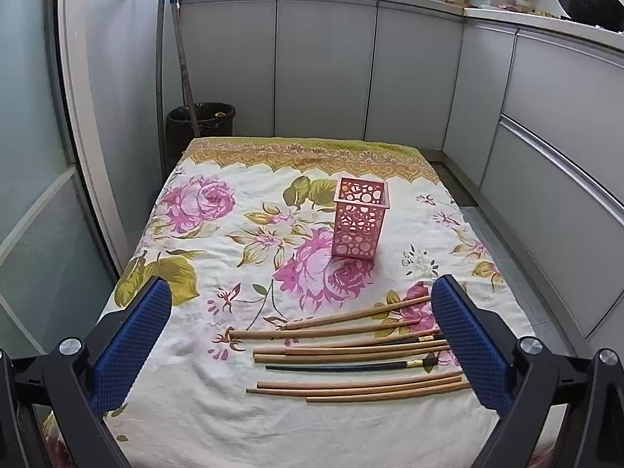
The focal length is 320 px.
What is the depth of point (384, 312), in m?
0.39
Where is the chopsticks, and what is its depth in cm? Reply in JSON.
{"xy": [355, 357], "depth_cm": 32.7}
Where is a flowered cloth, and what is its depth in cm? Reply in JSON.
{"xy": [262, 449], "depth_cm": 22.9}
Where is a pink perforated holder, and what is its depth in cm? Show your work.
Location: (359, 222)
Edges: (355, 258), (364, 180)
Size in pixels = √((364 - 355)² + (258 - 180)²) = 79 px
Actual size ≈ 12.2 cm
Distance = focal length × actual size / size in pixels = 320 × 12.2 / 79 = 49.4 cm
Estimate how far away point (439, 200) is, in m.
0.63
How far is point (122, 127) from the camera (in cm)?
78.9
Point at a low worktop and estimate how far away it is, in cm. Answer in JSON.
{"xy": [199, 433], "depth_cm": 23.4}
